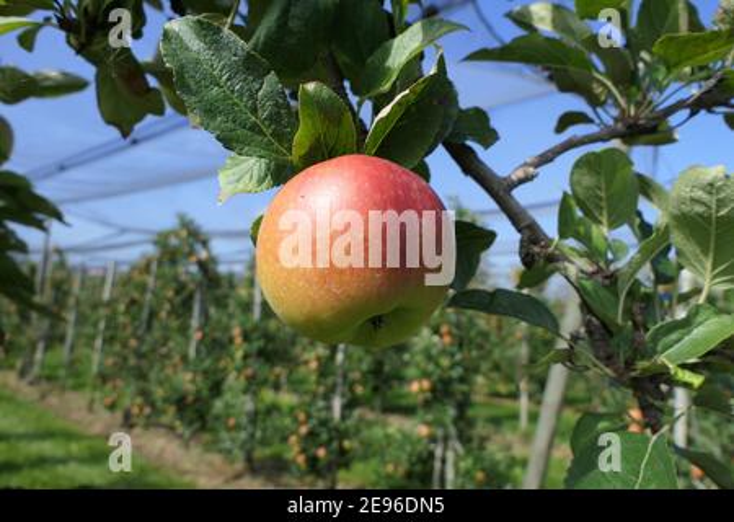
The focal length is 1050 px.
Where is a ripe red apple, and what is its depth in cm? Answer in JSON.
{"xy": [349, 286], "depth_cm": 40.1}
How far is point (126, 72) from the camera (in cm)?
54.4
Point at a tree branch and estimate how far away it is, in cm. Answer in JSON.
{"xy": [503, 201], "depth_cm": 47.4}
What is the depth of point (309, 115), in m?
0.402
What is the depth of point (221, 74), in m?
0.410
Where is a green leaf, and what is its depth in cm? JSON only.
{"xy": [232, 101], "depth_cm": 41.4}
